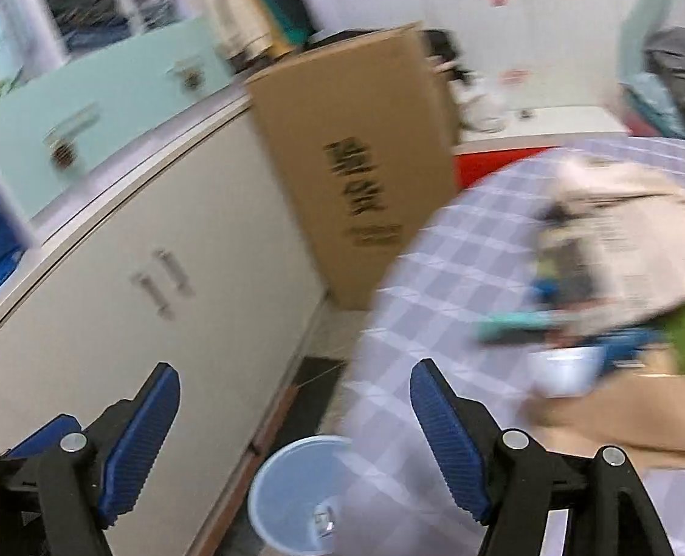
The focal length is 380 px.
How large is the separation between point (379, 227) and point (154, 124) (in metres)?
0.652

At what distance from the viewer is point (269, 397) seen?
1.001 metres

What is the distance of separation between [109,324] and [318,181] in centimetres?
65.1

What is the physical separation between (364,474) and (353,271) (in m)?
1.015

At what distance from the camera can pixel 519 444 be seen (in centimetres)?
7.3

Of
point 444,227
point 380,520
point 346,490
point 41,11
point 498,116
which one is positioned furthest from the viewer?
point 498,116

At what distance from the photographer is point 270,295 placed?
1008 mm

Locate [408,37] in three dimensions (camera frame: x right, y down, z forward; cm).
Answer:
(16.4, -53.0, 70.7)

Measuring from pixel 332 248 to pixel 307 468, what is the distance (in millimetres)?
655

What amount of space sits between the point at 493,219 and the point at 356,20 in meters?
1.337

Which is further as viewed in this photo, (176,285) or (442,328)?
(176,285)

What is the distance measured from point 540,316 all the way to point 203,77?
3.247 feet

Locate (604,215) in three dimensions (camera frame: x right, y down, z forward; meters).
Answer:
(0.164, -0.037, 0.189)

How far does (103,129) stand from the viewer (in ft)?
2.033

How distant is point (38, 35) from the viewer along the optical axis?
45.5 centimetres

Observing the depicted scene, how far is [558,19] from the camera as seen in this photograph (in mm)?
983

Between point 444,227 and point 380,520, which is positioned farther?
point 444,227

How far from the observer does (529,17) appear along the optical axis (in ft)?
3.372

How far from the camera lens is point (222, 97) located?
94.6 cm

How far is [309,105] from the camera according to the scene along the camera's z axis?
0.843 m

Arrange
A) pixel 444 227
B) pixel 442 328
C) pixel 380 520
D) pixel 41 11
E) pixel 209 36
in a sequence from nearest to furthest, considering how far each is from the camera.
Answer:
1. pixel 380 520
2. pixel 442 328
3. pixel 444 227
4. pixel 41 11
5. pixel 209 36

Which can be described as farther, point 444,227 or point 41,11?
point 41,11

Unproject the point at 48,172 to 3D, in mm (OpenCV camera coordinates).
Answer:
(-539, -198, 519)
